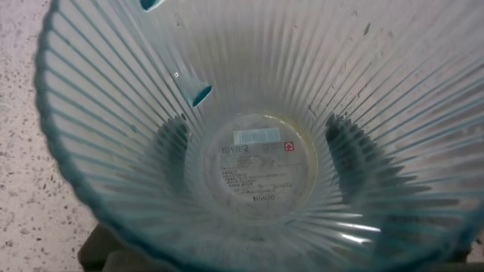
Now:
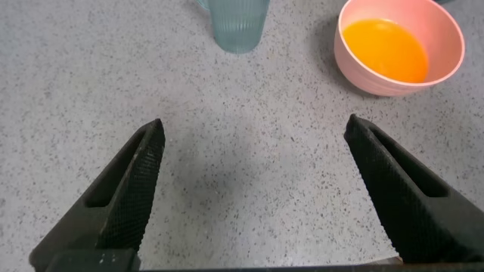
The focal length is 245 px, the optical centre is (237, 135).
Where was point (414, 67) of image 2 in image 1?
out of view
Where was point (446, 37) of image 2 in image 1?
out of view
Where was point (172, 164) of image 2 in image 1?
out of view
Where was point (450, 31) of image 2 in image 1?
out of view
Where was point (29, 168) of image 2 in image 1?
out of view
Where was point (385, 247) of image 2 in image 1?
out of view
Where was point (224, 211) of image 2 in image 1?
out of view
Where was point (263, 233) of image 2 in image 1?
out of view
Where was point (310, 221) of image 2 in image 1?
out of view
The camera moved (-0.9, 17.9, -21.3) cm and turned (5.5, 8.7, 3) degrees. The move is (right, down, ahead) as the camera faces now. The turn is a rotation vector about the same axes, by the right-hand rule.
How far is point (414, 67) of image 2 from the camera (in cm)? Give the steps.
Same point in image 1: out of view, so can't triangulate
Depth by eye ≈ 32.3 cm
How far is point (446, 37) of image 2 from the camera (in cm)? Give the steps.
Same point in image 1: out of view, so can't triangulate
Depth by eye ≈ 29.7 cm
